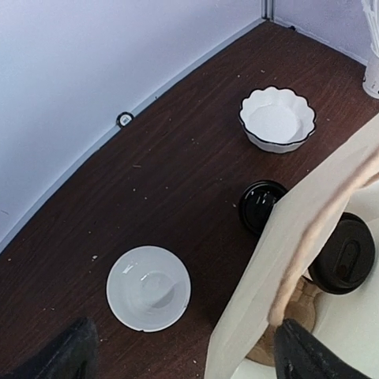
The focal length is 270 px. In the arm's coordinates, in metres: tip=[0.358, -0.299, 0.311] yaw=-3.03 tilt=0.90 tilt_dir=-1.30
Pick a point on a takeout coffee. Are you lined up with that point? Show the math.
Takeout coffee: pixel (342, 253)
Where the gripper would land, going straight down: (224, 324)
Gap right in the image ≈ 0.135 m
Gap up in the image ≈ 0.062 m
Image right, in the arm's axes = (cos(yaw), sin(yaw)) = (cos(-3.03), sin(-3.03)) = (-0.994, -0.111)
Image up, in the arm's axes = (-sin(yaw), cos(yaw)) = (0.111, -0.994)
Move = gap right × image right + gap up × image up = 0.135 × (-0.994, -0.111) + 0.062 × (0.111, -0.994) = (-0.127, -0.077) m
New position = tip + move = (0.358, -0.299) + (-0.127, -0.077) = (0.231, -0.376) m
Distance to move = √((-0.127)² + (-0.077)²) = 0.149 m
Lined up (within 0.02 m)? 0.149 ≥ 0.02, so no
